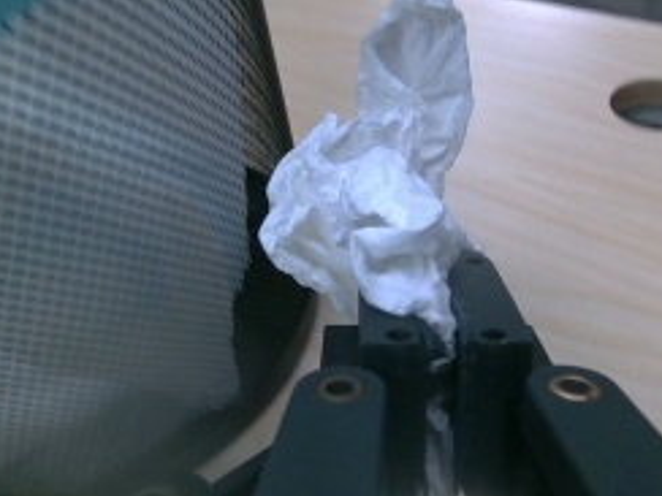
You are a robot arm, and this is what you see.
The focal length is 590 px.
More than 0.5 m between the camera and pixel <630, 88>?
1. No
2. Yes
1

